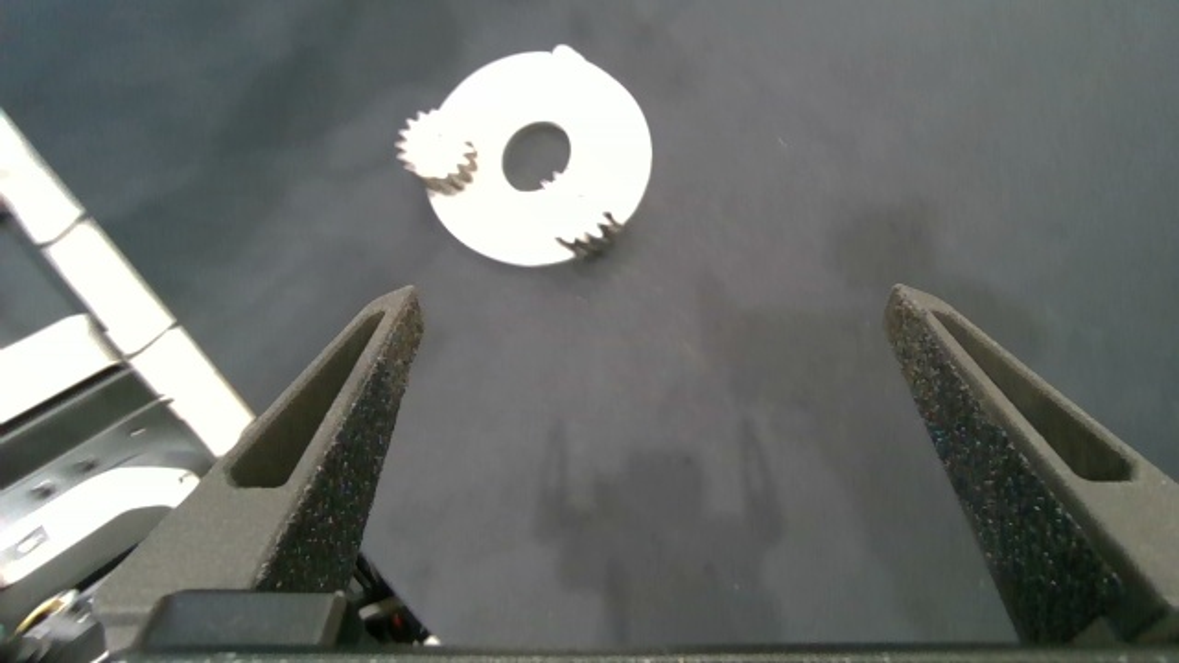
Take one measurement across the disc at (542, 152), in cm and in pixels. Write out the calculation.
Real span ~ 13.5 cm
Edges: (457, 238), (614, 82)
Span in the image = sqrt((614 - 457)**2 + (238 - 82)**2) = 221 px
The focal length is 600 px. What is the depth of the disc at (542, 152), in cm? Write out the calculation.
Distance from the camera = focal length * real span / span in the image = 600 * 13.5 / 221 = 36.7 cm
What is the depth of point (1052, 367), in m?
0.313
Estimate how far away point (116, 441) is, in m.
0.421
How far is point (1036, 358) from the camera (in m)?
0.314
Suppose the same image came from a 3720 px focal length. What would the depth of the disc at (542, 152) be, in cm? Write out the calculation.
Distance from the camera = focal length * real span / span in the image = 3720 * 13.5 / 221 = 227.2 cm
